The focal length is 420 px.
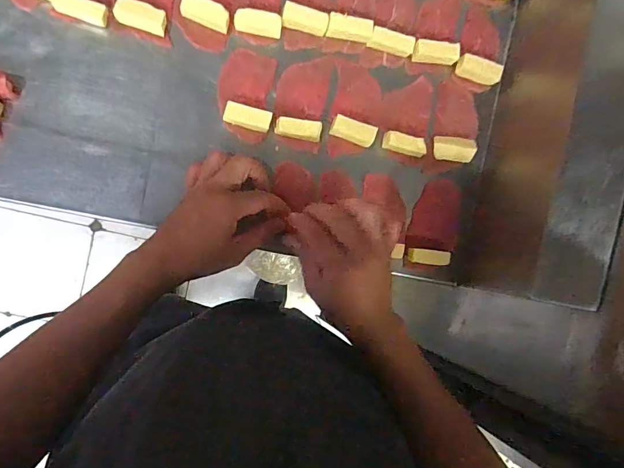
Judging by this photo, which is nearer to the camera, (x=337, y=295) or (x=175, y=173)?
(x=337, y=295)

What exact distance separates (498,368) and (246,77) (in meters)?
0.413

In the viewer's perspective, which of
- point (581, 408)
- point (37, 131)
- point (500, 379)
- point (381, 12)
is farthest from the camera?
point (381, 12)

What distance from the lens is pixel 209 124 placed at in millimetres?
443

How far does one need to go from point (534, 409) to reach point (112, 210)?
18.41 inches

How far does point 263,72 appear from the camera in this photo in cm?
46.3

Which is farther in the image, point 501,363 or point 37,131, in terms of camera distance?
point 501,363

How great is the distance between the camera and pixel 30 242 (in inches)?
49.78

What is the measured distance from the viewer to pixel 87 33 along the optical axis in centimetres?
42.0

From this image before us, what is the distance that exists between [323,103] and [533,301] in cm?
29.9

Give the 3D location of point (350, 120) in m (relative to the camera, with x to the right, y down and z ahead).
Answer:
(0.039, -0.119, 0.466)

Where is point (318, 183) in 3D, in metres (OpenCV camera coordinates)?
(0.005, -0.053, 0.470)

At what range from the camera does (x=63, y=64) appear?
1.359 ft

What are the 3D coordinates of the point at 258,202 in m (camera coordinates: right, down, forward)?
(-0.054, -0.029, 0.403)

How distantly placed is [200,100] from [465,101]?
305 mm

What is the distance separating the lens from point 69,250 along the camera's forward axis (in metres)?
1.336

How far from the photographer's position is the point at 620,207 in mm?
380

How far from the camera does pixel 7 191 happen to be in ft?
1.290

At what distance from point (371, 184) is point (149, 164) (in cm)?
24.1

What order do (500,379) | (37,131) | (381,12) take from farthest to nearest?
(381,12), (500,379), (37,131)

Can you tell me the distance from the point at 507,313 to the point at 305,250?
0.225 m

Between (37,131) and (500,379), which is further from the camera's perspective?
(500,379)

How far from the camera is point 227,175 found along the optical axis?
39.7cm
